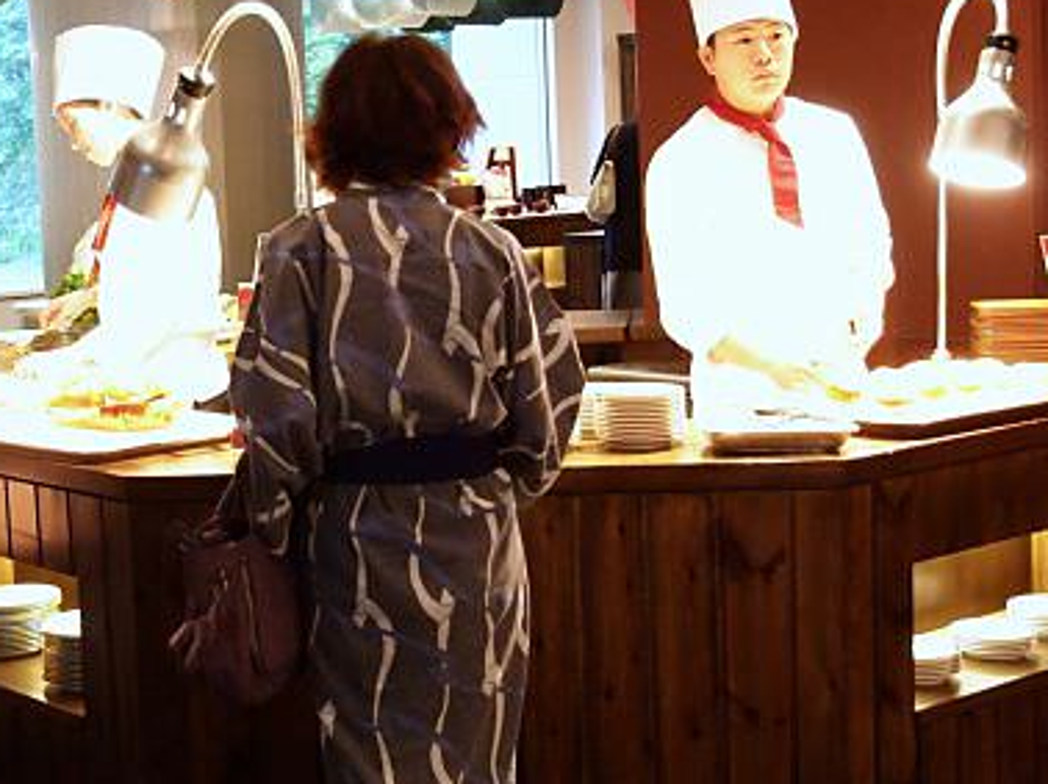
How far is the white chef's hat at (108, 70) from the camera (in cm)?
546.9
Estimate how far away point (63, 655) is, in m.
4.262
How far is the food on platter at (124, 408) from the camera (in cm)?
432.8
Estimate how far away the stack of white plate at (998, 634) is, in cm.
423.4
